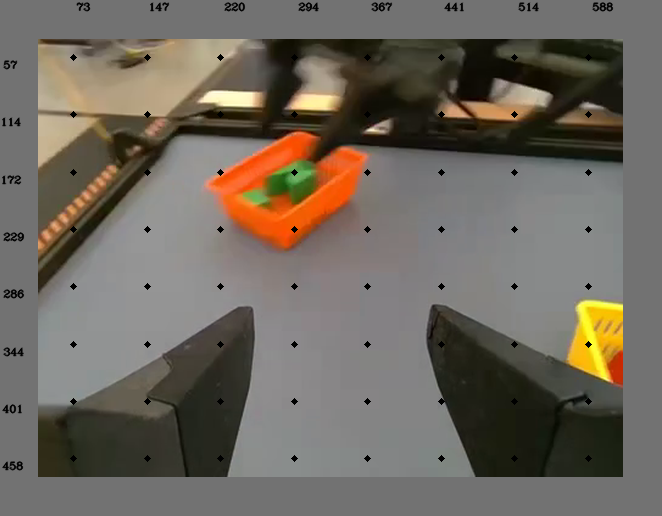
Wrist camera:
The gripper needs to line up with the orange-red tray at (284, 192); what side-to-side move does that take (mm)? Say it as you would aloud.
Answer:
left: thirty-six millimetres
